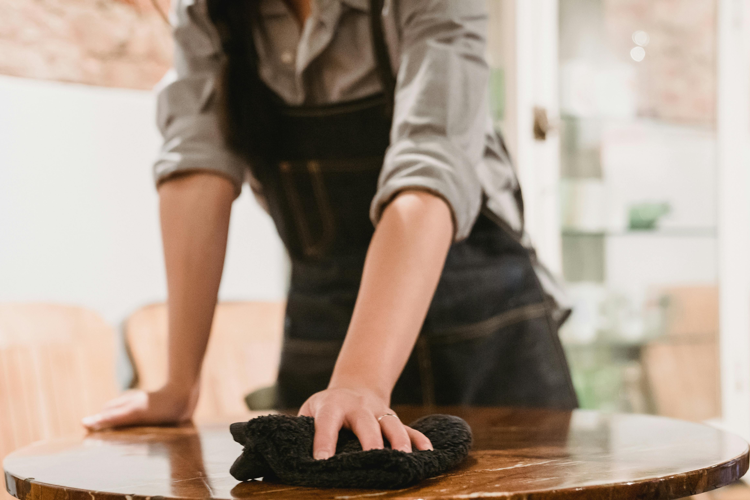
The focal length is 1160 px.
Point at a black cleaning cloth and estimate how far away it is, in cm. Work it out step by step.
Location: (348, 459)
Edges: (241, 453), (469, 452)
Size in the image = sqrt((469 - 241)**2 + (453 - 452)**2) = 228 px
Physical size ~ 18.6 cm
Distance = focal length * physical size / size in the image = 1160 * 18.6 / 228 = 94.6 cm
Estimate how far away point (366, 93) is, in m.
1.39
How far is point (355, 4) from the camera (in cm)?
133.9
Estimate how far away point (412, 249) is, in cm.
116.5
